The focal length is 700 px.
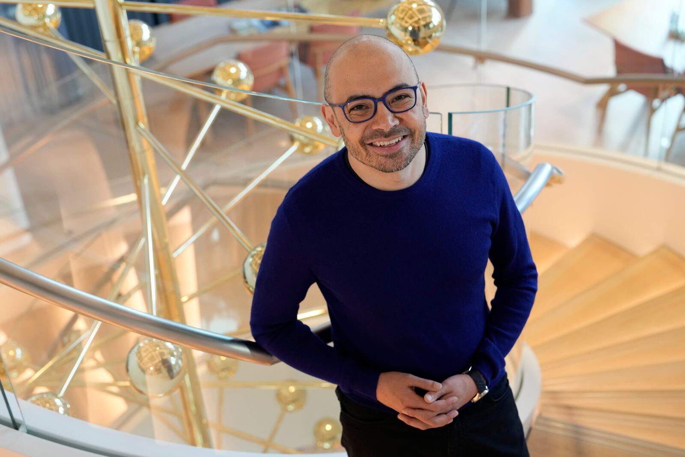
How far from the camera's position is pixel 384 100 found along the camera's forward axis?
112 cm

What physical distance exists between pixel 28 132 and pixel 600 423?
2284 mm

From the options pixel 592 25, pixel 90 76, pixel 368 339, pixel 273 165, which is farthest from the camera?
pixel 592 25

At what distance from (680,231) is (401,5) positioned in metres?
2.98

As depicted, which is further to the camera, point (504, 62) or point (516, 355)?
point (504, 62)

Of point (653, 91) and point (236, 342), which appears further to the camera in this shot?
point (653, 91)

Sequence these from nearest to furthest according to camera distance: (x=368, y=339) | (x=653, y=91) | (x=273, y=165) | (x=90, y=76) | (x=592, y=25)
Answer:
(x=368, y=339)
(x=90, y=76)
(x=273, y=165)
(x=653, y=91)
(x=592, y=25)

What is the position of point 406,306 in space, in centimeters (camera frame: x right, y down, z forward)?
(11, 14, 122)

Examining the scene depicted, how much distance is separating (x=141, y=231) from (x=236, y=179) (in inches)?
22.6

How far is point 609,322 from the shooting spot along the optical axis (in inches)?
148

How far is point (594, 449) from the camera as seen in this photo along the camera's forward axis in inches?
92.6

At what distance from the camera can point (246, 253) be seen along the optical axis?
2.42 m

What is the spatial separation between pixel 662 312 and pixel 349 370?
292 centimetres

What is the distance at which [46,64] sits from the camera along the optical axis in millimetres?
2533

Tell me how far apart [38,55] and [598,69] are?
426cm

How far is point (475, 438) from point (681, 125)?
3.43 meters

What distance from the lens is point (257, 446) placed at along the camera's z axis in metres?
2.53

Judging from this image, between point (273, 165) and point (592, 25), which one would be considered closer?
point (273, 165)

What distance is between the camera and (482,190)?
124 cm

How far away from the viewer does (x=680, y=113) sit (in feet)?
13.3

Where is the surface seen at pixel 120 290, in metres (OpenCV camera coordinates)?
(-0.62, 0.17, 1.96)

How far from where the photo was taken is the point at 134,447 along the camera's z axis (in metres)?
1.48

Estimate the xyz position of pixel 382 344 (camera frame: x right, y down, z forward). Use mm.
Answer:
(74, 212, 1279)
